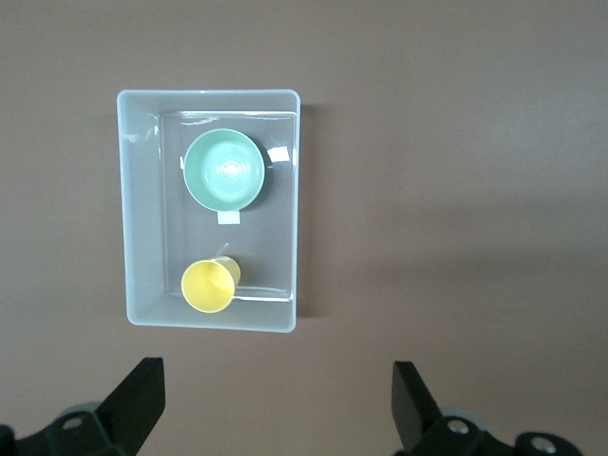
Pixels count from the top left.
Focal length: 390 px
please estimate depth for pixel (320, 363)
It's roughly 63.0 cm from the lens.
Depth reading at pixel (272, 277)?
About 62.3 cm from the camera.
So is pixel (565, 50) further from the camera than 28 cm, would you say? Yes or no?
Yes.
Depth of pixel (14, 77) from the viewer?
61.5 cm.
